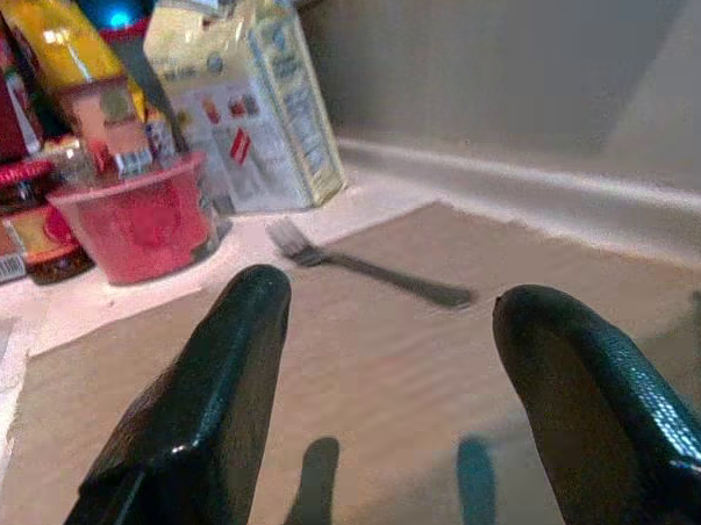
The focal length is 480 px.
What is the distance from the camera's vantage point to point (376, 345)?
24.6 centimetres

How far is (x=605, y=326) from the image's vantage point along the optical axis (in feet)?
0.245

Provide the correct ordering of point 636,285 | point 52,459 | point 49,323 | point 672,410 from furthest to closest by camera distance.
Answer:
1. point 49,323
2. point 636,285
3. point 52,459
4. point 672,410

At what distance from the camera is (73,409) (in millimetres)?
249

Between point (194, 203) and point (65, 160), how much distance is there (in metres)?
0.172

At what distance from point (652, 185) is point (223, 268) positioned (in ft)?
1.028

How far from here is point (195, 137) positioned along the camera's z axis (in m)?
0.491

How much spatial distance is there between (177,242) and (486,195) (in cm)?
26.1

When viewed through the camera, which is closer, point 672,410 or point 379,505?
point 672,410

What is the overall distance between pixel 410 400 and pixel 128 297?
272 mm

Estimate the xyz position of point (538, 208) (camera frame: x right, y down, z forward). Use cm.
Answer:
(13.7, -3.9, 33.5)

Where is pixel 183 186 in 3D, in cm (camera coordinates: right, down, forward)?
(-13.9, -6.3, 39.0)

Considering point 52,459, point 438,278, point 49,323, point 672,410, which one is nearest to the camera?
point 672,410

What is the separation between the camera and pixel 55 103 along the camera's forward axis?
1.592 feet

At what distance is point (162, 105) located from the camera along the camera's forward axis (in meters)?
0.526

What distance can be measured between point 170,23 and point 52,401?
383 millimetres

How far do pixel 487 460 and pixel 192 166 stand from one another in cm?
32.7

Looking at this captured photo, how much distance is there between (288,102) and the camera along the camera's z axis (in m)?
0.456

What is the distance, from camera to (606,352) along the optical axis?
69 mm

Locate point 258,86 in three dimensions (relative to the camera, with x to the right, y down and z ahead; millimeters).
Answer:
(-83, -160, 426)

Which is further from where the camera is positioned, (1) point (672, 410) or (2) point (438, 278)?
(2) point (438, 278)

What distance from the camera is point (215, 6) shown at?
0.518 m

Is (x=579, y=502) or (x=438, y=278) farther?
(x=438, y=278)
